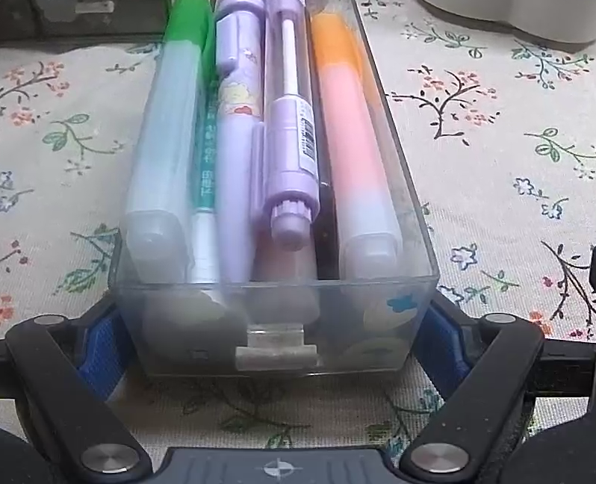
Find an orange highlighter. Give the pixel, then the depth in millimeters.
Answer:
[351, 124], 153 millimeters

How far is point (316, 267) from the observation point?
0.413 feet

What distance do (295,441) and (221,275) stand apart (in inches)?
2.03

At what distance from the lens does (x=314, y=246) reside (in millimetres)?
128

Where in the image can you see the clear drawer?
(280, 318)

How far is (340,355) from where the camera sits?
0.130 metres

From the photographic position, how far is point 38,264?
16.7cm

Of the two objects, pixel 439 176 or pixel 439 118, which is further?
pixel 439 118

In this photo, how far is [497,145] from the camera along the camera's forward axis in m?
0.215

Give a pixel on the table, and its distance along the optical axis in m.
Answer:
(579, 139), 0.219 m

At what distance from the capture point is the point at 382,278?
0.117 m

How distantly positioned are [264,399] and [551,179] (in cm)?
13.9

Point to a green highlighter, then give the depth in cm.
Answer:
[172,124], 13.4 cm

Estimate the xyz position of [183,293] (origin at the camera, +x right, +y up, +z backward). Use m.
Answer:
(-0.024, -0.011, -0.114)

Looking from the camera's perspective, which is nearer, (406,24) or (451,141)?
(451,141)

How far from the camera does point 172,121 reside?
134 millimetres

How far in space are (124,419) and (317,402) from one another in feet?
0.168

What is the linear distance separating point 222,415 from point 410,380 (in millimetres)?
52

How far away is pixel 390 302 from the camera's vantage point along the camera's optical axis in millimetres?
120

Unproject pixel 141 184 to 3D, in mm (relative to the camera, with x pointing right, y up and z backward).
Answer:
(-34, 12, -118)

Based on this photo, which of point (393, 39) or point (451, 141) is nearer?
point (451, 141)
